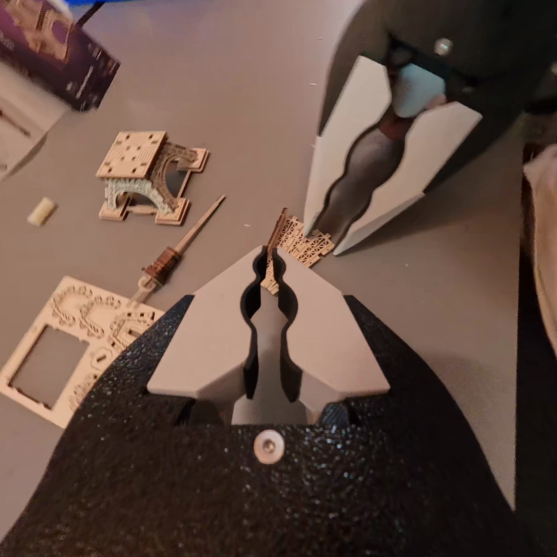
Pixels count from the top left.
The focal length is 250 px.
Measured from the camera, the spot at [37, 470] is 155 mm away.
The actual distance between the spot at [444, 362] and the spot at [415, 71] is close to 166 mm.
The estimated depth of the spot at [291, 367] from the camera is 71 mm.
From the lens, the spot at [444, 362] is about 151 mm away.
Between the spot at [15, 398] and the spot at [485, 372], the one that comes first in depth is the spot at [485, 372].
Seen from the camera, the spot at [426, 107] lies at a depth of 153 mm.
